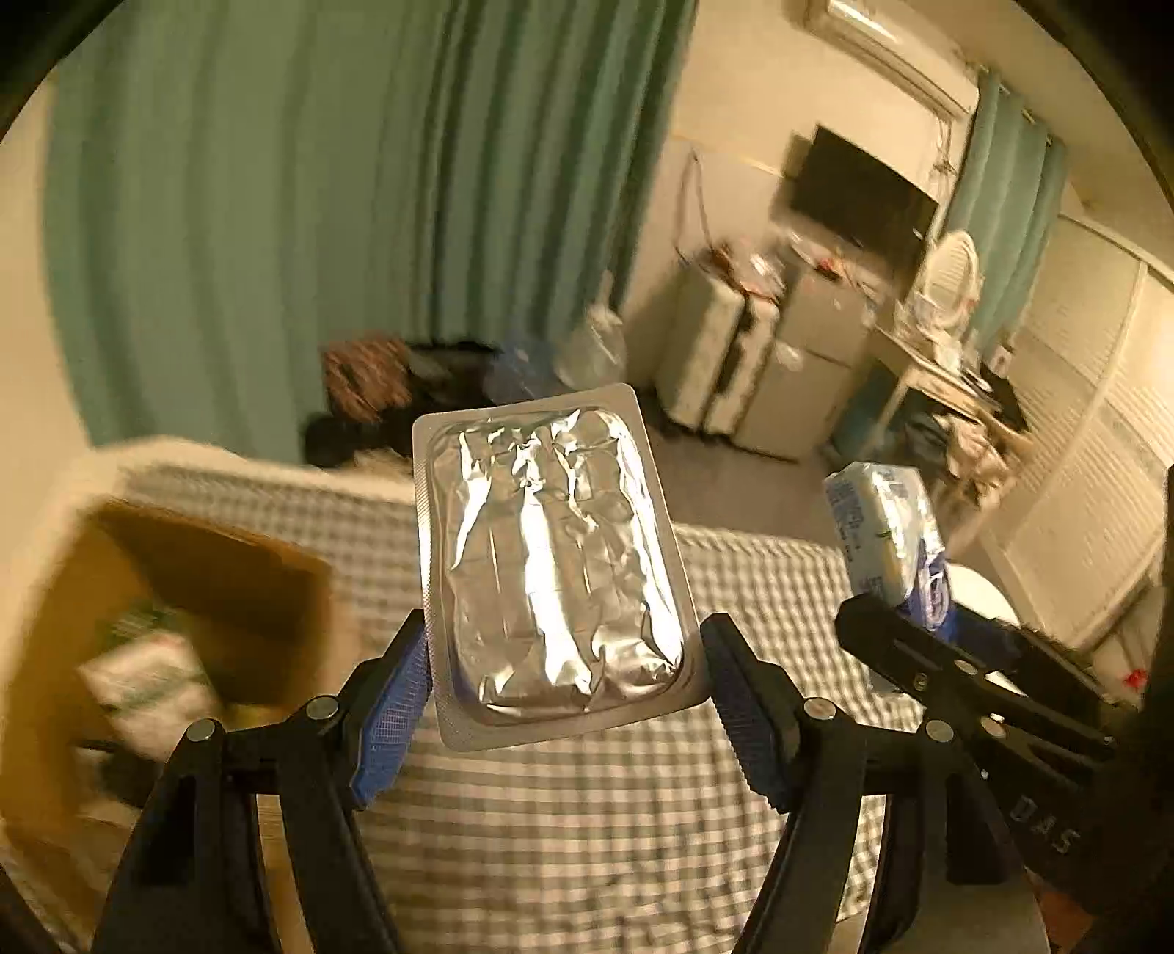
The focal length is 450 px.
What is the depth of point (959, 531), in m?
1.308
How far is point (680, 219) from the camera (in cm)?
149.1
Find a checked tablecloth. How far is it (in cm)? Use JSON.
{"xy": [602, 823], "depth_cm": 27.1}
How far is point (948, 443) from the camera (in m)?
1.244
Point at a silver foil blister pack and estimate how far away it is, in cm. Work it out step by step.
Position in the image: (551, 566)
Edges: (423, 590), (677, 546)
Size in pixels = √((677 - 423)² + (590 - 546)²) = 258 px
Actual size ≈ 6.7 cm
Depth = focal length × actual size / size in pixels = 450 × 6.7 / 258 = 11.7 cm
